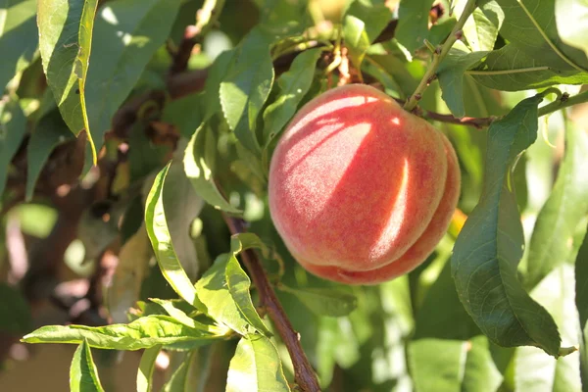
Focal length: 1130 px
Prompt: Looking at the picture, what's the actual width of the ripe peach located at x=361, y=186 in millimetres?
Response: It measures about 72 mm.

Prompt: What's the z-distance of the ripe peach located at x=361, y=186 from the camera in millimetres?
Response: Approximately 420 mm.

